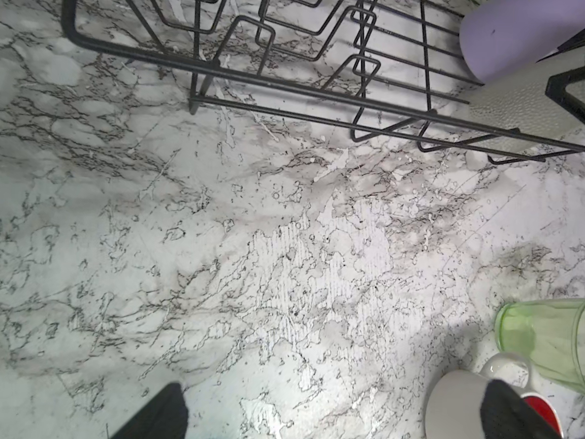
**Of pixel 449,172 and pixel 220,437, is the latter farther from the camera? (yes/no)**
No

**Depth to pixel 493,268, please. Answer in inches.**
14.3 inches

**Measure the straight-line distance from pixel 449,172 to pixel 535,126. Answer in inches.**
3.6 inches

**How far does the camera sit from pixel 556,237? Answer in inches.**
16.0 inches

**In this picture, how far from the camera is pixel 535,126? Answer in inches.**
11.4 inches

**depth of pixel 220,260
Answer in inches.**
10.6 inches

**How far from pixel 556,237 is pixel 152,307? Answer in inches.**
18.3 inches

